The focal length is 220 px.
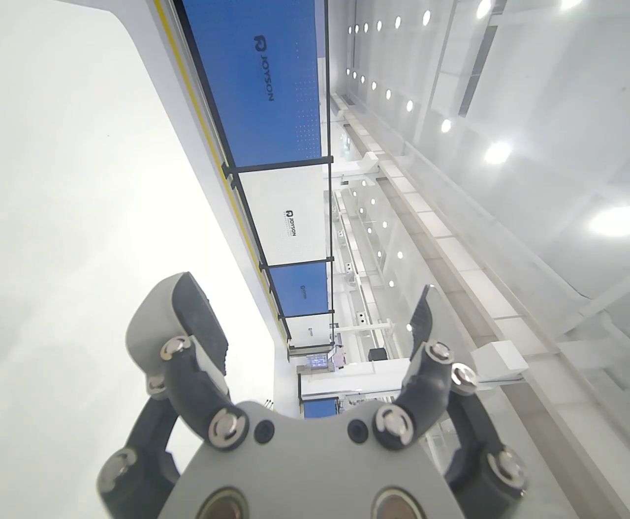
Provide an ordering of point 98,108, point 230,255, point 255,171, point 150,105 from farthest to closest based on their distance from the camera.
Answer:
1. point 255,171
2. point 230,255
3. point 150,105
4. point 98,108

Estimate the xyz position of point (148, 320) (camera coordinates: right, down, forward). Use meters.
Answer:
(-0.058, 0.021, 0.080)

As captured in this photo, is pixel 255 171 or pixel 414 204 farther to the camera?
pixel 414 204

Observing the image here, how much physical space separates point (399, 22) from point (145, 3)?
541.2 centimetres

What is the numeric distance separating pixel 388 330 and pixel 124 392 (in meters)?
5.017

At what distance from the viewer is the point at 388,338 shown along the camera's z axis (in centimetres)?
460.8

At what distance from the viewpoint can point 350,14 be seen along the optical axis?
5.352 meters

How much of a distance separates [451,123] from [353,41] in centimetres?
431.1

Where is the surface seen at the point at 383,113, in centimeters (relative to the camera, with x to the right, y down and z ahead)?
(187.8, -365.6, 538.4)

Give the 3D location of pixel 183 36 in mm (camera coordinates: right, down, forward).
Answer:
(-776, -1417, 1376)

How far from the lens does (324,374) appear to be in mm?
3484

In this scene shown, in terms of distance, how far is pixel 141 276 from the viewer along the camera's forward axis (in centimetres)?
25.6

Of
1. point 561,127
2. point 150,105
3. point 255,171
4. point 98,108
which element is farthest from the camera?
point 561,127

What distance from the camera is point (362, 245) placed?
18.736 feet

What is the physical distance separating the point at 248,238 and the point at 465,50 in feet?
13.279

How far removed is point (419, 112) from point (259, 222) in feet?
13.638

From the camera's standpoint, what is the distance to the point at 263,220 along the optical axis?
6.842ft

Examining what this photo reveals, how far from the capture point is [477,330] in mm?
3047

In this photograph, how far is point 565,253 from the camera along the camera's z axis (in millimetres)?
2341

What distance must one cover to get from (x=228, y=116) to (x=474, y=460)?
81.07 inches

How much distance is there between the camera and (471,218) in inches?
133.58

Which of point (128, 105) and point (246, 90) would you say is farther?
point (246, 90)

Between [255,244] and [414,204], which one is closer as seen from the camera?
[255,244]
